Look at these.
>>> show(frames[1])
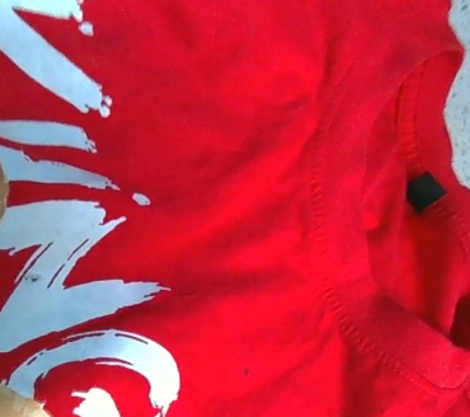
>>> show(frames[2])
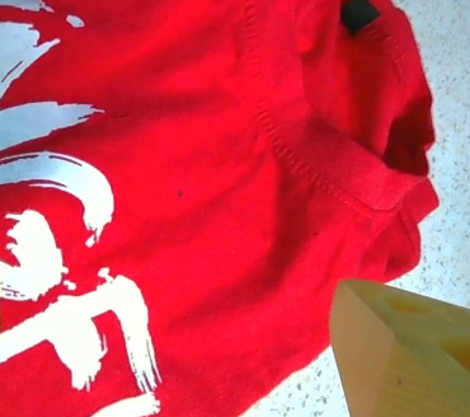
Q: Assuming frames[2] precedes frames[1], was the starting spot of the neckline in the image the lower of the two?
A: No.
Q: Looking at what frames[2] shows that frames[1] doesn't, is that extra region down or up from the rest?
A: Down.
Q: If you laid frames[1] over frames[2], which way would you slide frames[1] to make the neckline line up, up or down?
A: Up.
